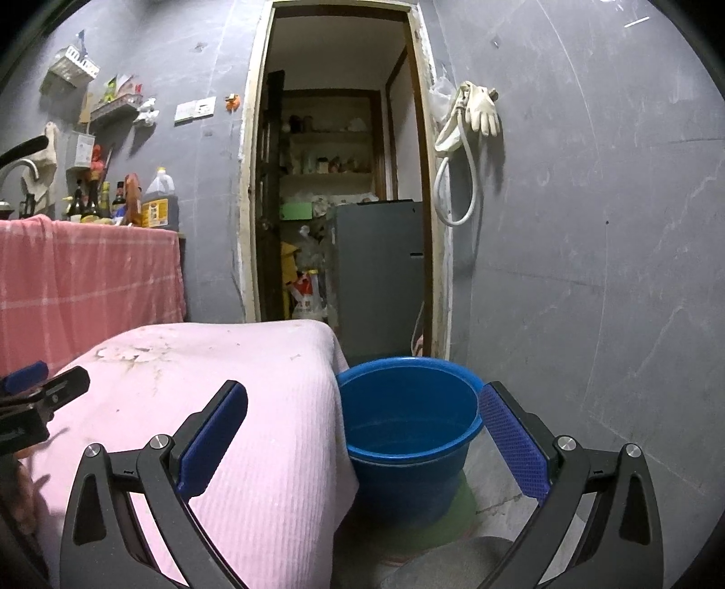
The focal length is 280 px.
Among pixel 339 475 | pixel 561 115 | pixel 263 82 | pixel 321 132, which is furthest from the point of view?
pixel 321 132

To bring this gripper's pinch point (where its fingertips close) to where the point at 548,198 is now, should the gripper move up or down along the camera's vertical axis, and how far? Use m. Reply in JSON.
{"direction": "up", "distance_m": 0.308}

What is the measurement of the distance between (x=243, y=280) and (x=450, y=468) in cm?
84.5

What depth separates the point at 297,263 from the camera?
75.09 inches

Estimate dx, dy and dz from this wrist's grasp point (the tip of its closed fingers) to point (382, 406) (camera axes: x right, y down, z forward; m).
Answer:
(0.045, 0.173, 0.404)

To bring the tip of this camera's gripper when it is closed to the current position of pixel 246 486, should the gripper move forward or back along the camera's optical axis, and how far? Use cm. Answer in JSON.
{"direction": "forward", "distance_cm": 2.2}

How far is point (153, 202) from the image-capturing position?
0.71 m

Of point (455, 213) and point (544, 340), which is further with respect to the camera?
point (455, 213)

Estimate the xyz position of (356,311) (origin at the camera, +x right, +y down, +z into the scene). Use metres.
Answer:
(-0.015, 0.045, 1.361)

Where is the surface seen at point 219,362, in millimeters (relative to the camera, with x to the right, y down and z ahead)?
(-175, 76, 312)

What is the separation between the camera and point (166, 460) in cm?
5.5

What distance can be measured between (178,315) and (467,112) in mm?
1144

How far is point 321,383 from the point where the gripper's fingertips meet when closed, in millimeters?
173

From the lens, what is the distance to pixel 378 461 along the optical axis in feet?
0.94

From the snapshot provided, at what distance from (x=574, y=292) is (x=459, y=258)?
1.693 feet

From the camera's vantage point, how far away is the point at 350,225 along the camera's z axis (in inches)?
50.45

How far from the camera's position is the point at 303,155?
2.02 meters

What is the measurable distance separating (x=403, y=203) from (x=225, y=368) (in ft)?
4.05

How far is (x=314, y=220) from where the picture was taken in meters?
1.89

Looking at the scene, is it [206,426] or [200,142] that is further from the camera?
[200,142]

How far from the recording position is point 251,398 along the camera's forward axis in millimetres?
243

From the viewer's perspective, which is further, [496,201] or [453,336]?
[453,336]

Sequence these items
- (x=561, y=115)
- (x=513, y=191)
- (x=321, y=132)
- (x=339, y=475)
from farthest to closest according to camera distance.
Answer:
(x=321, y=132)
(x=513, y=191)
(x=561, y=115)
(x=339, y=475)

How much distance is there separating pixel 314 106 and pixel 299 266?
1.44m

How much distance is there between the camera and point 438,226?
0.99m

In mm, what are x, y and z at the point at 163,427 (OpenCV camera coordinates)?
(-167, 107, 177)

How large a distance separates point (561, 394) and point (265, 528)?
2.402ft
